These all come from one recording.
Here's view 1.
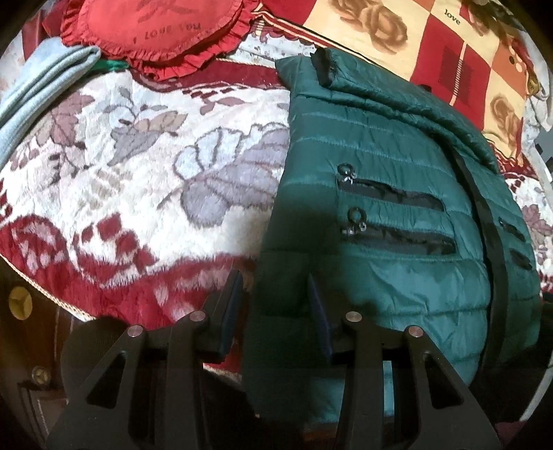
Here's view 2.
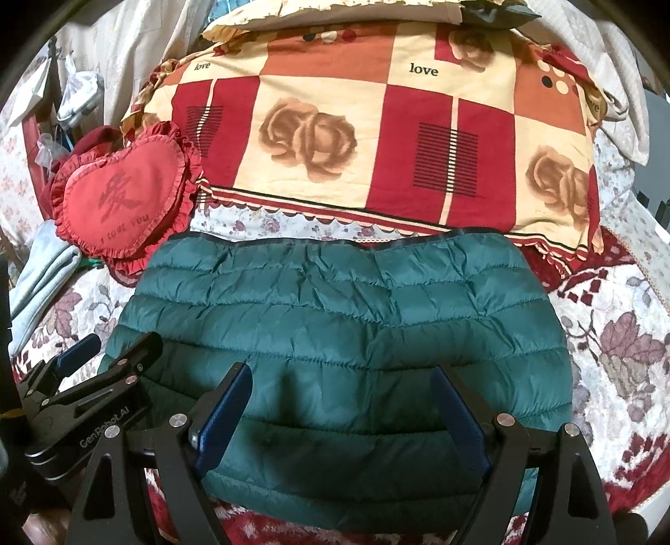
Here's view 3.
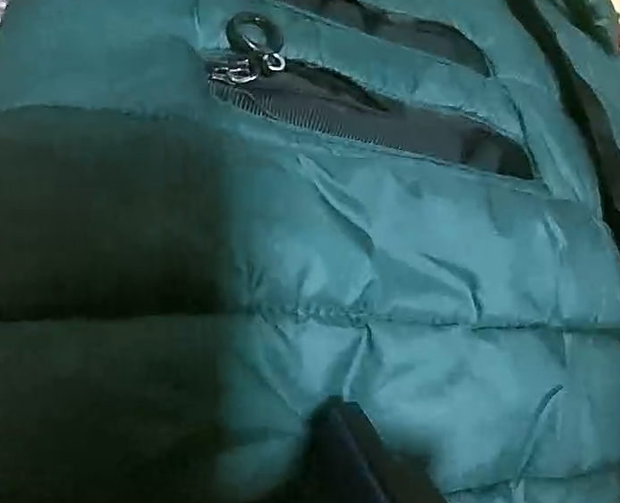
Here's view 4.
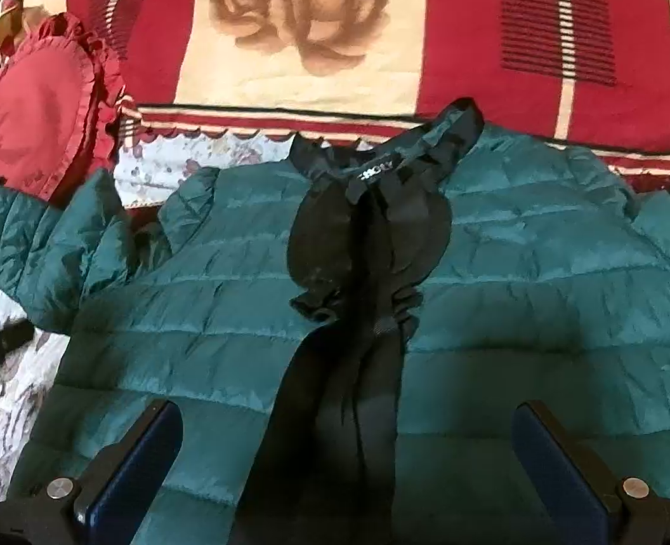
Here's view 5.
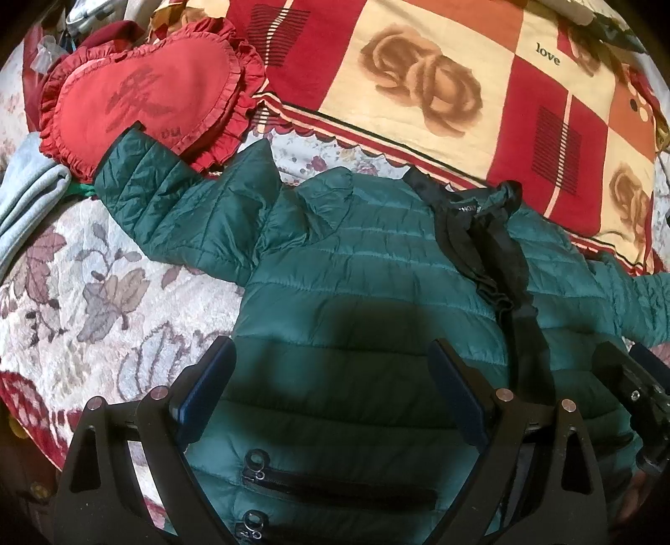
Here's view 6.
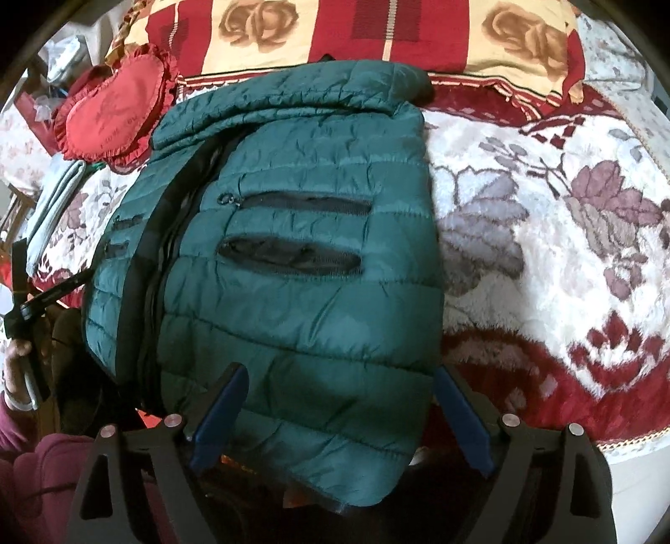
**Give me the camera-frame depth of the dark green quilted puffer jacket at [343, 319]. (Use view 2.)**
0.186 meters.

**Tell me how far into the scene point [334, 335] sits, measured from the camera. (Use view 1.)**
0.070 meters.

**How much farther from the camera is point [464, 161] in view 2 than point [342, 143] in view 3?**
0.257 meters.

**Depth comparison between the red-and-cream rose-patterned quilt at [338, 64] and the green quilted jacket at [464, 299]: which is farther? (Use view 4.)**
The red-and-cream rose-patterned quilt.

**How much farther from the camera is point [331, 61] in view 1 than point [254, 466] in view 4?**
0.064 meters.

